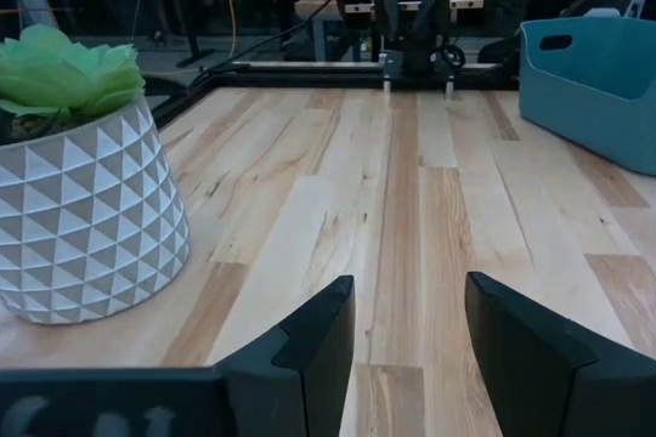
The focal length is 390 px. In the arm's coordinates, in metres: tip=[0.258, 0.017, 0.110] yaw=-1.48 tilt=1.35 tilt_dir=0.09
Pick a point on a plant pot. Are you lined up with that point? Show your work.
Plant pot: at (85, 232)
Going straight down, the gripper lands: below the image
Offset right in the image: about -0.182 m
Offset up in the image: about 0.111 m
Image right, in the arm's axes = (cos(yaw), sin(yaw)) = (cos(-1.48), sin(-1.48)) = (0.091, -0.996)
Image up, in the arm's axes = (-sin(yaw), cos(yaw)) = (0.996, 0.091)
Move = offset right * image right + offset up * image up = -0.182 * (0.091, -0.996) + 0.111 * (0.996, 0.091) = (0.094, 0.191) m
Goal = tip + move = (0.258, 0.017) + (0.094, 0.191) = (0.352, 0.208) m
Length of the move = sqrt(0.094^2 + 0.191^2) = 0.213 m
Lined up (within 0.02 m)? 0.213 >= 0.02, so no
